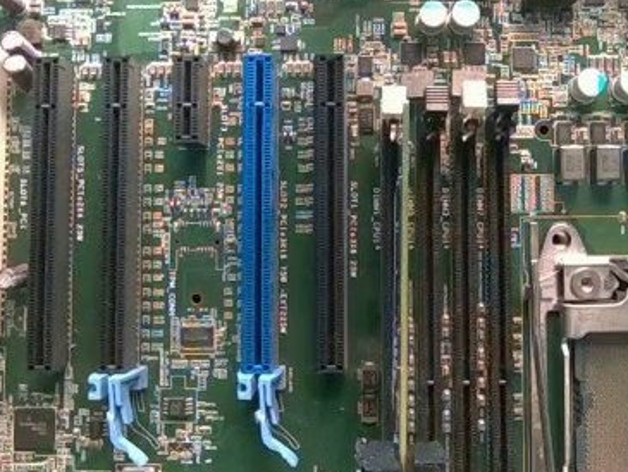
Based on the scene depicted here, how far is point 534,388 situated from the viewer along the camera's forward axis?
19.4cm

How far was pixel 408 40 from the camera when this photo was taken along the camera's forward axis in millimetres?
200

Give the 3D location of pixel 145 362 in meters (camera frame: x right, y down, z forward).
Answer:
(-0.049, 0.037, 0.206)

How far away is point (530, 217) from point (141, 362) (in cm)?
12.2

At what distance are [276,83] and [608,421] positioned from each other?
0.14 meters

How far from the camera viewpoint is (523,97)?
0.20 meters

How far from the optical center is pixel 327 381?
201 millimetres

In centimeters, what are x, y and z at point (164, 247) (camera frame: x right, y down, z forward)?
(-4.4, 0.3, 20.6)

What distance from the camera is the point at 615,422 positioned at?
19.1 cm

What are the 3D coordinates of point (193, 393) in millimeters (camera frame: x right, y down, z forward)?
(-35, 46, 204)

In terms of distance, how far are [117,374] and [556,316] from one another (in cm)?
12.6

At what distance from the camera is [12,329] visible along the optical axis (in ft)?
0.69

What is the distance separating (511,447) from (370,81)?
0.376 ft

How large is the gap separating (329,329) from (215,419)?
4.3 centimetres

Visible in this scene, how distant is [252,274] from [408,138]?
0.06 metres

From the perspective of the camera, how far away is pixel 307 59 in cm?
20.3

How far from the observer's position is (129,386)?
19.7cm

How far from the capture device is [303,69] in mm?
203
